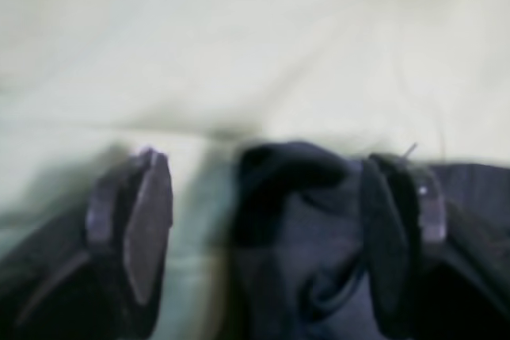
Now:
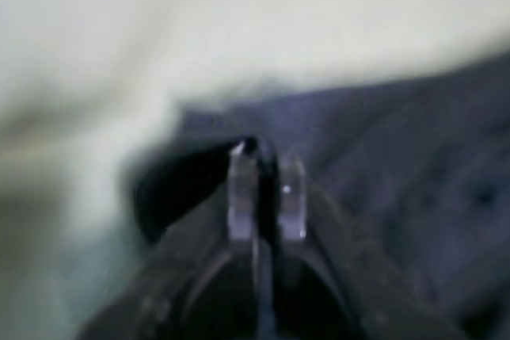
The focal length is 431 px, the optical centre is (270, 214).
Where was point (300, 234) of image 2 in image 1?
moved
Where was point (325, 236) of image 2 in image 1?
on the gripper
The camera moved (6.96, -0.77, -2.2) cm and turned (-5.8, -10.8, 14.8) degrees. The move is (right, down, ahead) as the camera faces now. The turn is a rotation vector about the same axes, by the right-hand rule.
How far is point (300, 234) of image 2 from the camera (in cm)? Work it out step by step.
Same point in image 1: it moved, so can't triangulate
Estimated depth ≈ 8.9 cm
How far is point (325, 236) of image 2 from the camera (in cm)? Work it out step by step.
Same point in image 1: it moves with the camera, so can't triangulate
Estimated depth ≈ 8.7 cm
